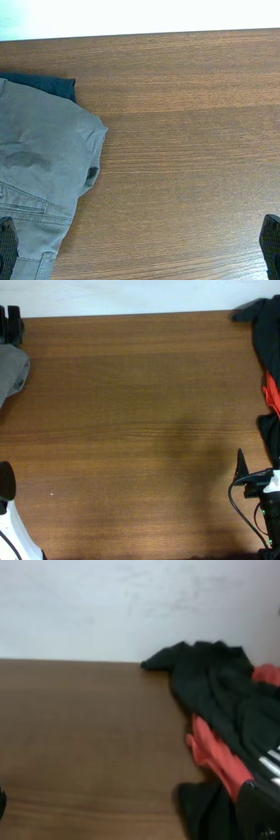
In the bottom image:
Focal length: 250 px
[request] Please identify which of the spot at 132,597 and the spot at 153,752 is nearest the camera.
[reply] spot at 153,752
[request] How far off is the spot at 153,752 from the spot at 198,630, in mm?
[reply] 349
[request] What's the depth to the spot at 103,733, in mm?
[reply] 381
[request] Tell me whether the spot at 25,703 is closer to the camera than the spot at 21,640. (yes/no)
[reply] yes
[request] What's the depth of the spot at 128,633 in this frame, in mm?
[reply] 585
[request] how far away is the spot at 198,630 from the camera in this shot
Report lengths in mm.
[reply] 588
